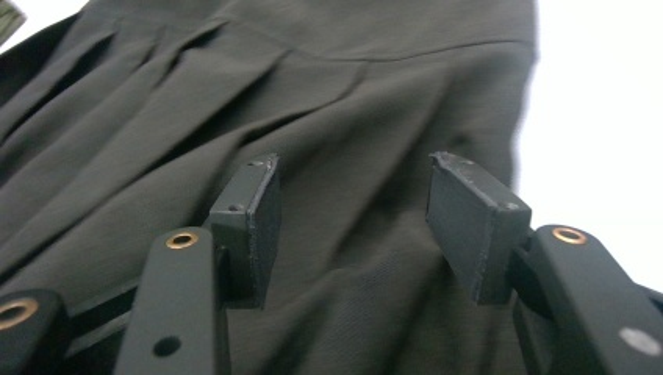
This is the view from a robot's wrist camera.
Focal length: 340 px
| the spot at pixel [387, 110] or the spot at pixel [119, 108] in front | the spot at pixel [387, 110] |
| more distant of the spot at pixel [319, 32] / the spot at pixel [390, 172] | the spot at pixel [319, 32] |
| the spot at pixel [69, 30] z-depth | 294 millimetres |
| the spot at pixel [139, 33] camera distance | 276 millimetres |
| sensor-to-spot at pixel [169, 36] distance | 267 millimetres |
